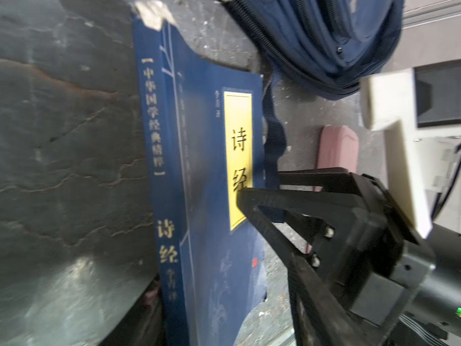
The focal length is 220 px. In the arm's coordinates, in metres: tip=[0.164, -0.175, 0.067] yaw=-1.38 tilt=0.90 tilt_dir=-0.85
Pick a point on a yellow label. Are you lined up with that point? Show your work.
Yellow label: pixel (237, 101)
Going straight down, the gripper lands at: (164, 237)
Error right in the image ≈ 0.049 m
Error up in the image ≈ 0.079 m
Image right, in the arm's axes = (cos(yaw), sin(yaw)) = (cos(-1.38), sin(-1.38)) = (0.190, -0.982)
Image up, in the arm's axes = (-sin(yaw), cos(yaw)) = (0.982, 0.190)
Move = error right × image right + error up × image up = 0.049 × (0.190, -0.982) + 0.079 × (0.982, 0.190) = (0.087, -0.033) m
Target = tip + move = (0.164, -0.175) + (0.087, -0.033) = (0.251, -0.208) m
Length of the move = √(0.087² + (-0.033)²) = 0.093 m
Lined up (within 0.02 m)? 0.093 ≥ 0.02, so no
